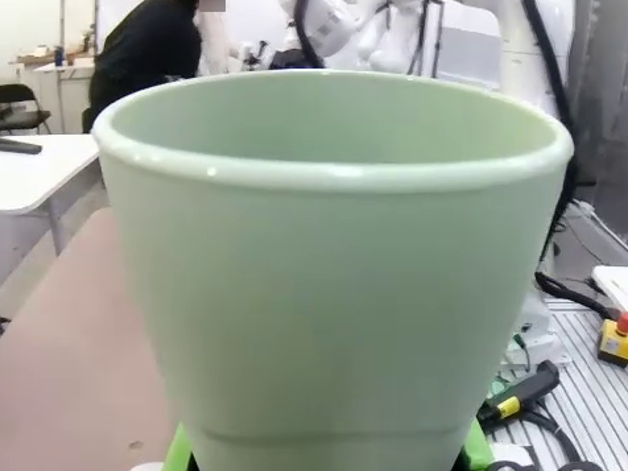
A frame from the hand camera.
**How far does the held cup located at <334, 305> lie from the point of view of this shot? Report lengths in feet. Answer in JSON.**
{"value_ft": 0.2}

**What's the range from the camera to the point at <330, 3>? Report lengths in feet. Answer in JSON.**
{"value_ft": 2.9}

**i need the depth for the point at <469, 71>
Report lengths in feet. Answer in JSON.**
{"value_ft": 7.6}

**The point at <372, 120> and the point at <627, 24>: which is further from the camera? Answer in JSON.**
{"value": "point at <627, 24>"}

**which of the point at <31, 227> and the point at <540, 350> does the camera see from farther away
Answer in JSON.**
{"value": "point at <31, 227>"}

